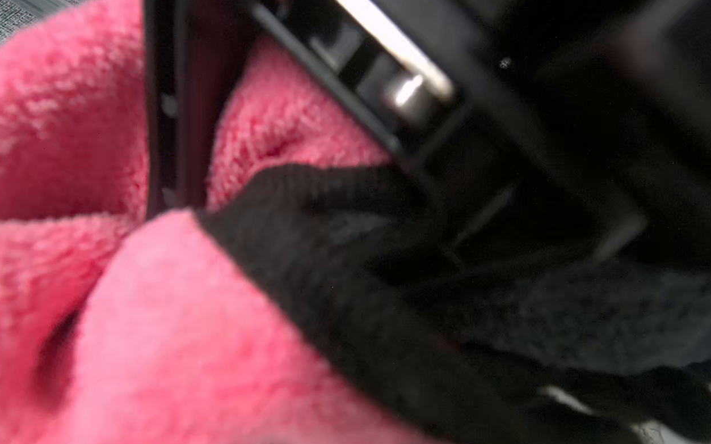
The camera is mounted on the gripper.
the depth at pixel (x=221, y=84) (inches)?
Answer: 2.3 inches
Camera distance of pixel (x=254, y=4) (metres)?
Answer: 0.052 metres
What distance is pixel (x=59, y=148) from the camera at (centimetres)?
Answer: 5.8 centimetres
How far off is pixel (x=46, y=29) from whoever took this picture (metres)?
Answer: 0.056 metres
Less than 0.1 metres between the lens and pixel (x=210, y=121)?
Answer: yes
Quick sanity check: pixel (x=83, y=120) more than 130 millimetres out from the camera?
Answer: no
